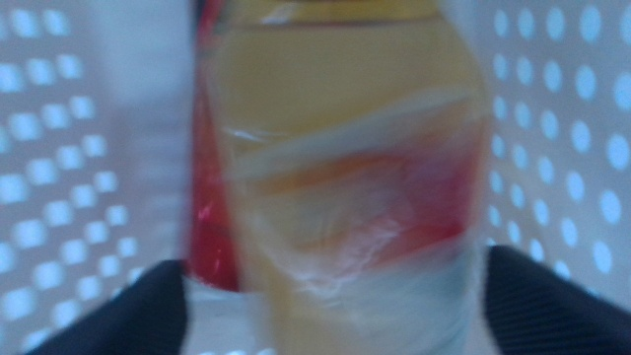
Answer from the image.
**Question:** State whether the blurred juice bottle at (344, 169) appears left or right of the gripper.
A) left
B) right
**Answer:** B)

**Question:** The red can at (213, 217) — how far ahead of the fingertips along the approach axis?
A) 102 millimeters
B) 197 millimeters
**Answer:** A)

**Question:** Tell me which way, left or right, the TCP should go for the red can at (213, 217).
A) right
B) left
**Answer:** B)

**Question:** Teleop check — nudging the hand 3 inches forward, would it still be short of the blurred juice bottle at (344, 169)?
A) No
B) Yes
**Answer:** B)

